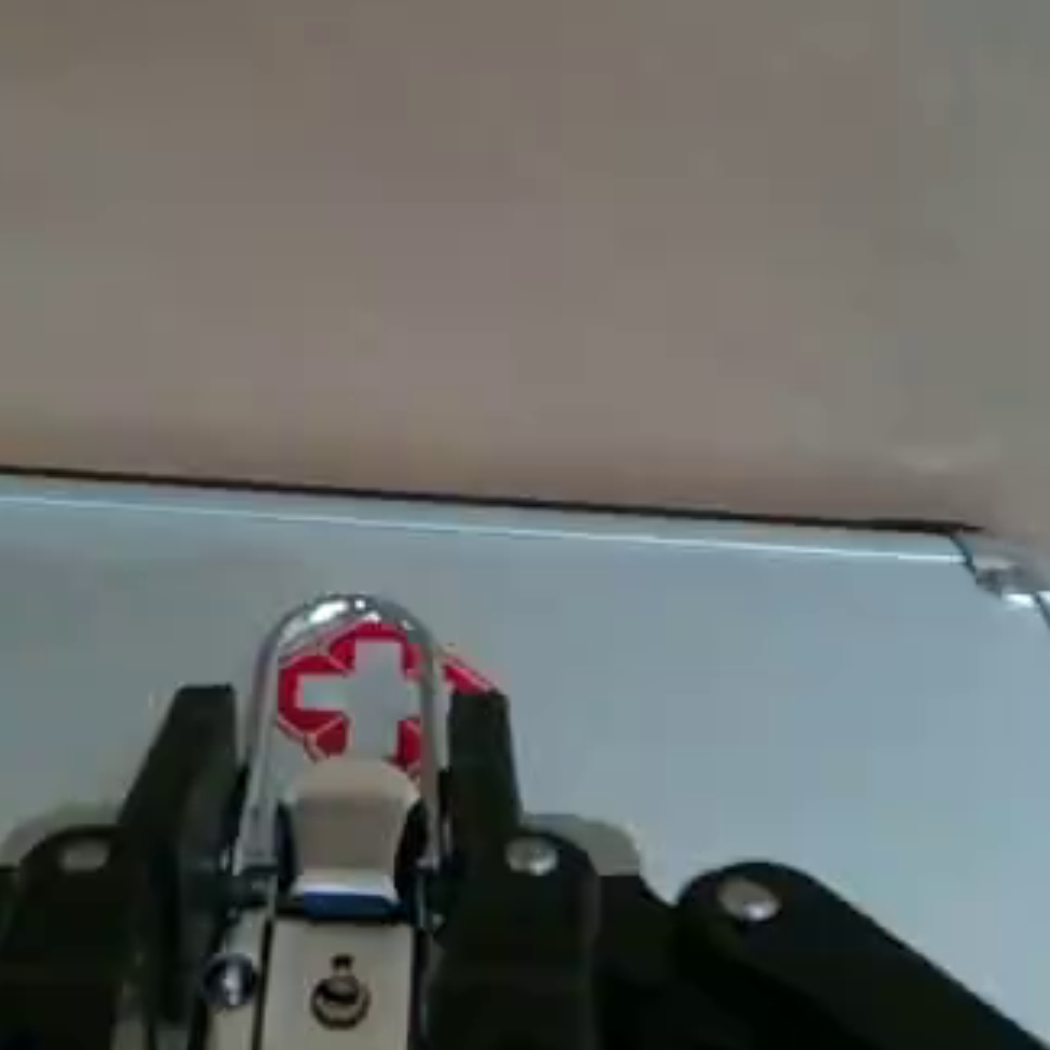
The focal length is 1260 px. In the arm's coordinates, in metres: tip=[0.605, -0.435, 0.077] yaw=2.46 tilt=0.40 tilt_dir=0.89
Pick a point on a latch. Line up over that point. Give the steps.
Latch: at (347, 799)
Going straight down, the gripper lands at: (346, 757)
Gap right in the image ≈ 0.000 m
Gap up in the image ≈ 0.000 m
Image right, in the arm's axes = (cos(yaw), sin(yaw)) = (cos(2.46), sin(2.46)) = (-0.777, 0.630)
Image up, in the arm's axes = (-sin(yaw), cos(yaw)) = (-0.630, -0.777)
Move = gap right × image right + gap up × image up = 0.000 × (-0.777, 0.630) + 0.000 × (-0.630, -0.777) = (0.000, 0.000) m
Target = tip + move = (0.605, -0.435) + (0.000, 0.000) = (0.605, -0.435) m
Length of the move = √(0.000² + 0.000²) = 0.000 m
Lined up to begin with (within 0.02 m)? 0.000 < 0.02, so yes
